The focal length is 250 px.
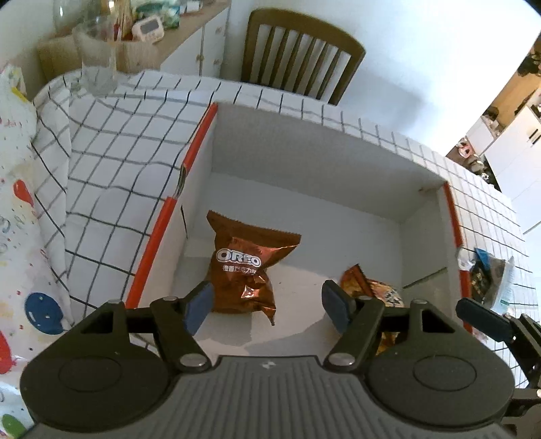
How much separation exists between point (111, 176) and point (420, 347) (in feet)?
1.107

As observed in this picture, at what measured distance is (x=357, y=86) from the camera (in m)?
0.936

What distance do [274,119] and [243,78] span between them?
893 millimetres

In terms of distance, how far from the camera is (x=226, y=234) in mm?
215

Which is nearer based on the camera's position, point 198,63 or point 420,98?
point 198,63

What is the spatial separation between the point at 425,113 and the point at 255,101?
1.038 metres

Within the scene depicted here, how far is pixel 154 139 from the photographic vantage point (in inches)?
12.16

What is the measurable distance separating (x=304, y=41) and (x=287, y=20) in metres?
0.108

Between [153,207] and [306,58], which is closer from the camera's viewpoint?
[153,207]

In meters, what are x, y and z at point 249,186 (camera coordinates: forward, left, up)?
(0.301, 0.022, 0.046)

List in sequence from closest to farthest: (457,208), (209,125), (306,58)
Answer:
(209,125), (457,208), (306,58)

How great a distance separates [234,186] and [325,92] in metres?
0.817

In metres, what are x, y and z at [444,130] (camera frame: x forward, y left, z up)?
(1.013, -0.921, 0.493)

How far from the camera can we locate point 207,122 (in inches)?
8.05

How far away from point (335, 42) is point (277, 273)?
2.848 ft

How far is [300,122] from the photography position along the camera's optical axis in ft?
0.746

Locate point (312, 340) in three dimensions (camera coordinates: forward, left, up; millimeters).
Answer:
(233, -46, -117)

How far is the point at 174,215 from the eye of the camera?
17.3 cm

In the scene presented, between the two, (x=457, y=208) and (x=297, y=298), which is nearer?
(x=297, y=298)

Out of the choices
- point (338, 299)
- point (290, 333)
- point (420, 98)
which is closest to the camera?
point (338, 299)

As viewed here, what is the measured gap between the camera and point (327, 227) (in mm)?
297

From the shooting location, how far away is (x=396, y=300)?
0.198 metres

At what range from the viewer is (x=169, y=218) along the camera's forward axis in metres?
0.159
